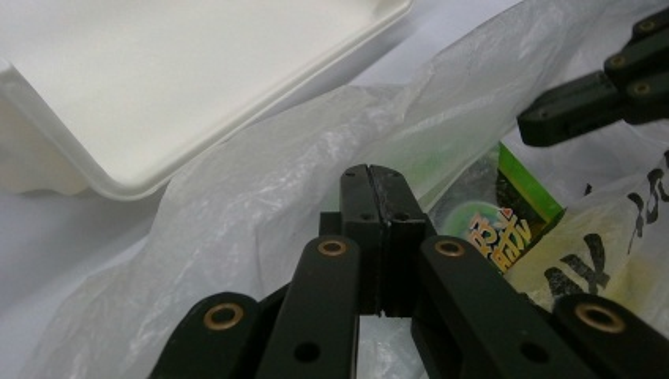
**When you look at this picture and think about how far things are from the camera, which would you say is nearer, the surface at x=81, y=278 or the surface at x=450, y=281?**
surface at x=450, y=281

**When you look at this picture and think about how far things are from the camera, which would you say is nearer, the surface at x=377, y=199 or the surface at x=56, y=220?**
surface at x=377, y=199

**Compute the depth of the surface at x=551, y=236 in camera coordinates. Measure in centimeters. Just the number.**
17.5

**Report the depth value at the surface at x=67, y=81. Measure in centimeters. Just the number.**
18.0

